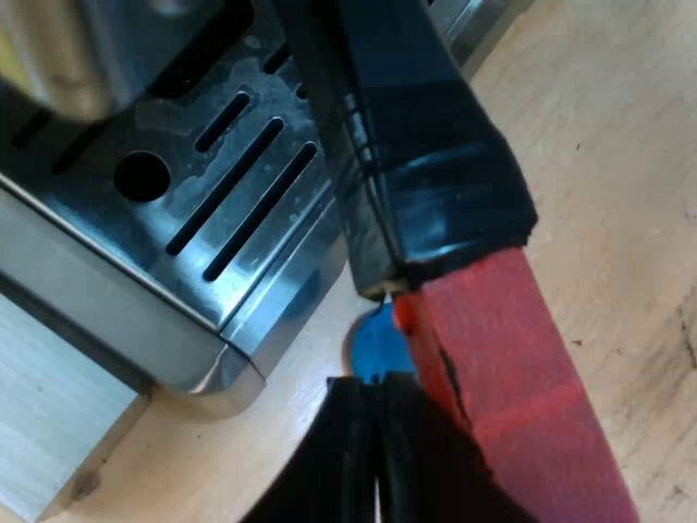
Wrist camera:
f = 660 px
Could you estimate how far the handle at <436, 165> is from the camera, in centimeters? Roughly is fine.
The depth of the handle at <436, 165> is 10 cm.

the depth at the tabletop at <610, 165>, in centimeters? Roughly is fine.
The tabletop at <610, 165> has a depth from the camera of 35 cm.

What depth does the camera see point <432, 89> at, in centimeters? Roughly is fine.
In this image, the depth of point <432, 89> is roughly 10 cm.

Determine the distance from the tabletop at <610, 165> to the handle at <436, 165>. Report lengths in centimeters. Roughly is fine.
The actual distance between the tabletop at <610, 165> and the handle at <436, 165> is close to 28 cm.

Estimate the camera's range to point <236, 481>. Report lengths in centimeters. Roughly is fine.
The distance between the lens and point <236, 481> is 26 cm.

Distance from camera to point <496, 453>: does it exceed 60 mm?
yes

